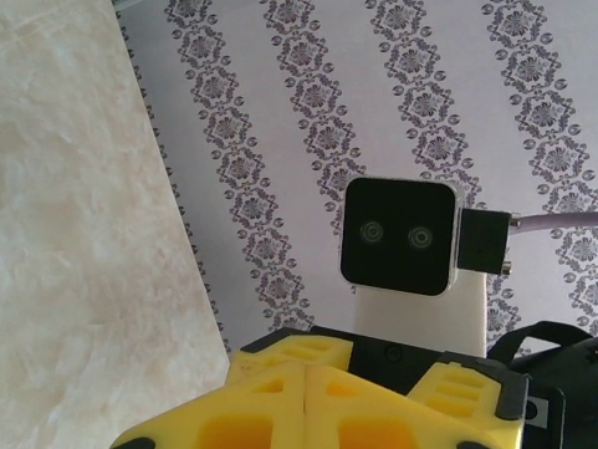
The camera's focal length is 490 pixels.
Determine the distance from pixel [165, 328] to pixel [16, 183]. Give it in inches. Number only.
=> 8.5
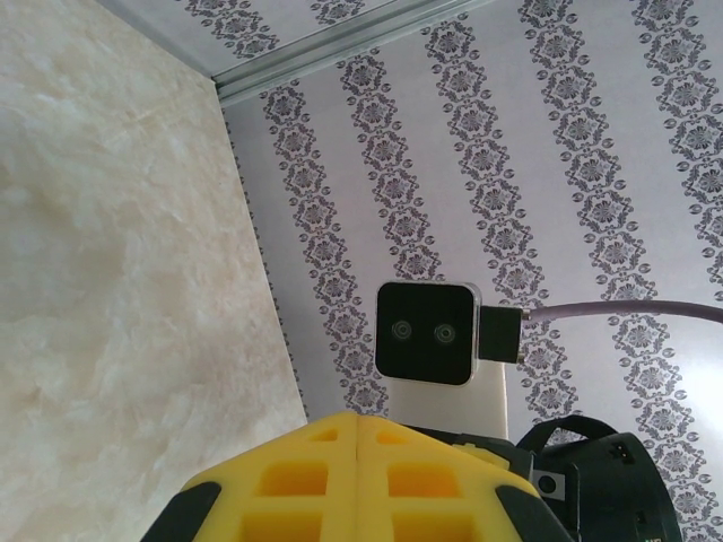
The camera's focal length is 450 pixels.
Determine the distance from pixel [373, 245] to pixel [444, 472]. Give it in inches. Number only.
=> 24.4
